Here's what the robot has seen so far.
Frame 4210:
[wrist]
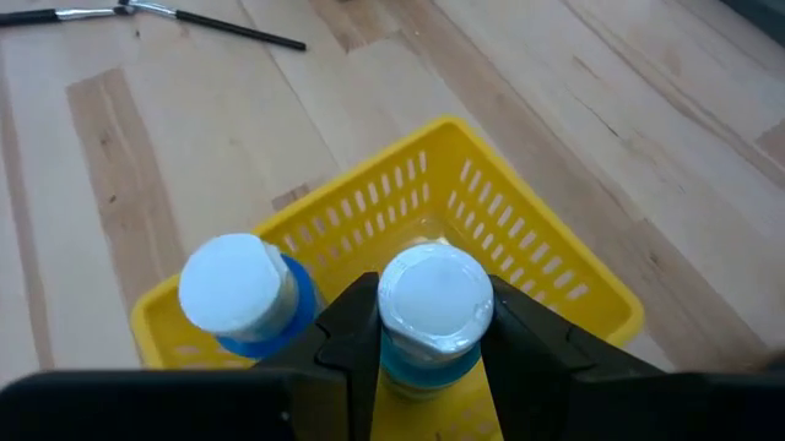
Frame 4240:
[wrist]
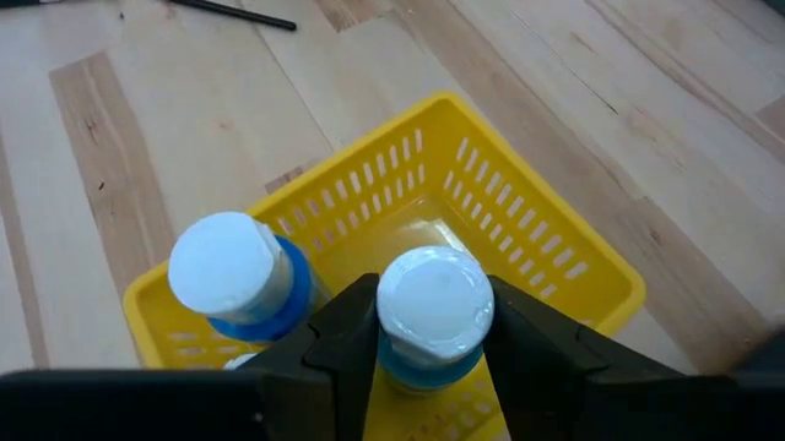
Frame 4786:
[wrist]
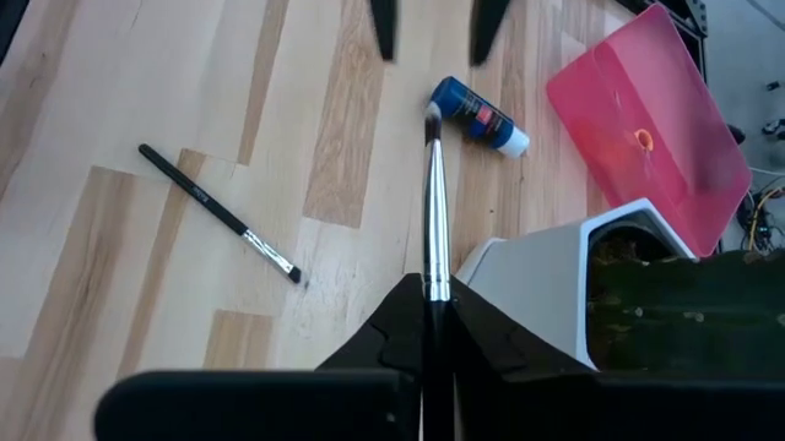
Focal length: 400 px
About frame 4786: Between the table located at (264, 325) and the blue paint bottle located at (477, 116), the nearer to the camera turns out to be the table.
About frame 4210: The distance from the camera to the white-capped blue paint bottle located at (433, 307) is 9 cm.
